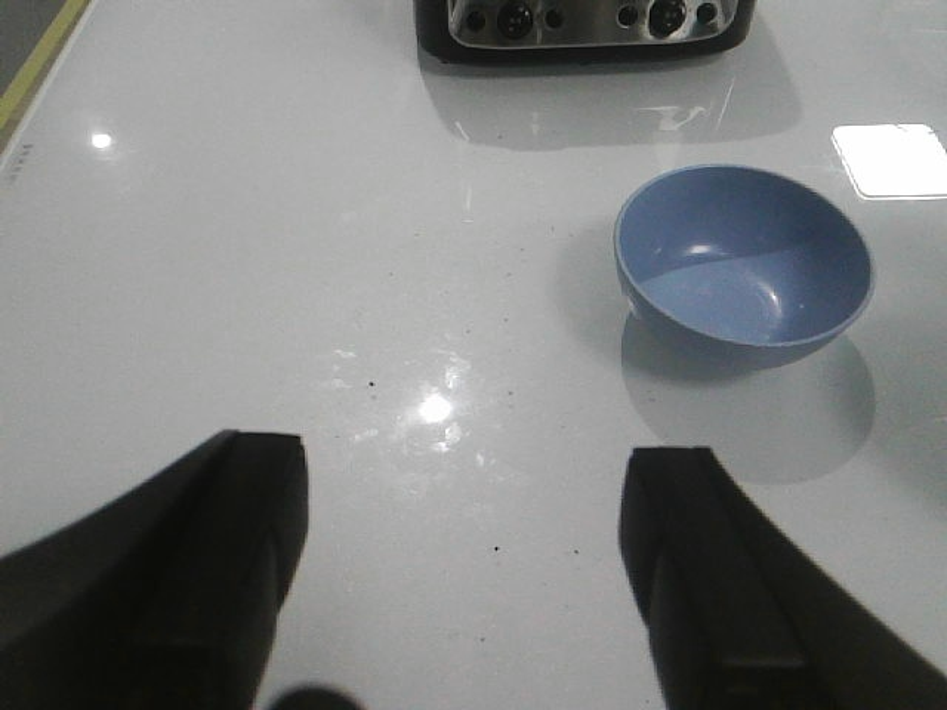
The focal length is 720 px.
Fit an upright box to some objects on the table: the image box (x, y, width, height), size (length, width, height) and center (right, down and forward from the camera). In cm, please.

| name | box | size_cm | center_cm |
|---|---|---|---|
| blue plastic bowl | [616, 166, 257, 202] | [13.5, 12.8, 5.6] | [14.5, -4.2, 41.1] |

